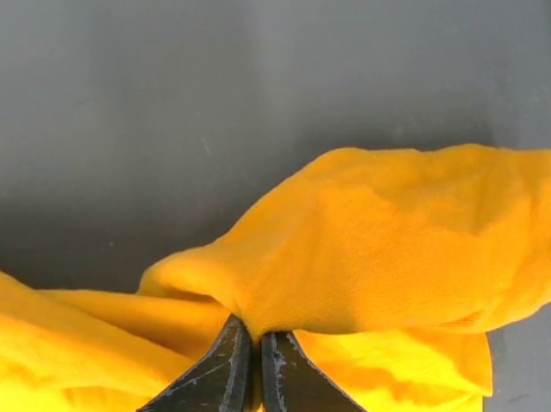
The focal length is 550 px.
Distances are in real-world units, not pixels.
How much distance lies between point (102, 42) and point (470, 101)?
0.461ft

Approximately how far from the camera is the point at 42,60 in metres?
0.218

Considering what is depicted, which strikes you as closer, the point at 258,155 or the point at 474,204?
the point at 474,204

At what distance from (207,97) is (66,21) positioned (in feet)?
0.202

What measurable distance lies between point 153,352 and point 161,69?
0.361 feet

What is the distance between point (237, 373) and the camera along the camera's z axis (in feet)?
0.317

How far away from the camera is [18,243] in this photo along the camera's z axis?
0.754 ft

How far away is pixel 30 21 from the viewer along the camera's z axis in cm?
21.6

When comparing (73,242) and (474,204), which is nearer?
(474,204)

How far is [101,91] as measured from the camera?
0.217 metres

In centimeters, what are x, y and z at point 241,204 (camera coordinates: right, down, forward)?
(-1.4, 0.0, 21.8)

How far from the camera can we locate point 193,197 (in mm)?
220

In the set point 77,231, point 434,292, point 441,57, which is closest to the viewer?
point 434,292

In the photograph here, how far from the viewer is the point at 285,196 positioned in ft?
0.537

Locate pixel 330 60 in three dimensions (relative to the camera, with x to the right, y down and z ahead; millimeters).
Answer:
(20, -54, 208)

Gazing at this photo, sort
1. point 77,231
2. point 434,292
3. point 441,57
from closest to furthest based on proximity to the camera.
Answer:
point 434,292, point 441,57, point 77,231

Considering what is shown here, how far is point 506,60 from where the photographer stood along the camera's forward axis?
0.662ft

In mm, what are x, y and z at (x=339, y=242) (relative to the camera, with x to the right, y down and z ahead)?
(17, 10, 146)

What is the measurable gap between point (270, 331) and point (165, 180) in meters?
0.113

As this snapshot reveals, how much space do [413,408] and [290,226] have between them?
0.237ft

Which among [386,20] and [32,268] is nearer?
[386,20]

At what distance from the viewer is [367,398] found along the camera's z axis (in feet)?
0.529

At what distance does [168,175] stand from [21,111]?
2.55 inches
